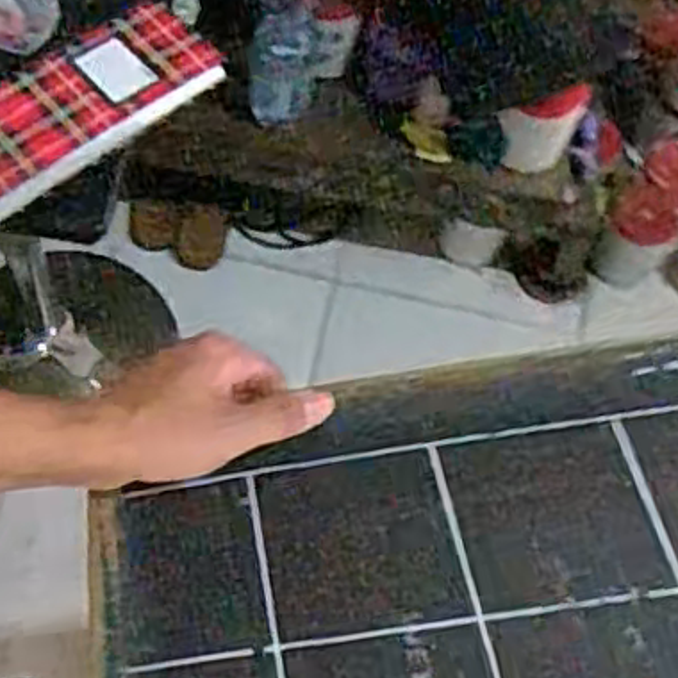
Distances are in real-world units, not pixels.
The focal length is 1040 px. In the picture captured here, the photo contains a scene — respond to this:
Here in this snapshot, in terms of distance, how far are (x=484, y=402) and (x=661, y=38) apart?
1.183 m

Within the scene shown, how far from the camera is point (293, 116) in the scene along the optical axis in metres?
1.544

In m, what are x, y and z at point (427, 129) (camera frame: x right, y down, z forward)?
(0.128, -0.314, 1.584)

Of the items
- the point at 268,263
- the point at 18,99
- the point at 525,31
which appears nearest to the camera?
the point at 18,99

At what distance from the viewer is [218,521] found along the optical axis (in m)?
0.546

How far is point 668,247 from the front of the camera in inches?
66.83

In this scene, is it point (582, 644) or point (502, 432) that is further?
point (502, 432)

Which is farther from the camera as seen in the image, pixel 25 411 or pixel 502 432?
pixel 502 432

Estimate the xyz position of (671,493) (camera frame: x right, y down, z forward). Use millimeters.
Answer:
(169, 79, 562)

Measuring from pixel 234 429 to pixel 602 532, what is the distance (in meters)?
0.194

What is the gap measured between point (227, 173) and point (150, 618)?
117.0cm

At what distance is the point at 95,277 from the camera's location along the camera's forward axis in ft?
5.662

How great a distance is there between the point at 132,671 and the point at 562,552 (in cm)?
22.2

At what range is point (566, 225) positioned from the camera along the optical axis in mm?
1691

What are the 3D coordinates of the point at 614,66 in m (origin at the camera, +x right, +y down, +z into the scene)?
(0.407, -0.407, 1.618)

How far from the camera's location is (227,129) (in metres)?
1.553

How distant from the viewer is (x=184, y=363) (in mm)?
555

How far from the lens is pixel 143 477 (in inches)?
21.26

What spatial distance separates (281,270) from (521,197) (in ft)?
1.308

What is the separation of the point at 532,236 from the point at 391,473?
118.9 centimetres

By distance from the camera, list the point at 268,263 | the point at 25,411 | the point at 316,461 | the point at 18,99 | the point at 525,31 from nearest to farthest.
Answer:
the point at 25,411
the point at 316,461
the point at 18,99
the point at 525,31
the point at 268,263

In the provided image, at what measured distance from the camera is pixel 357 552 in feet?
1.774

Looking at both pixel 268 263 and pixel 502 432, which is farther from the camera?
pixel 268 263
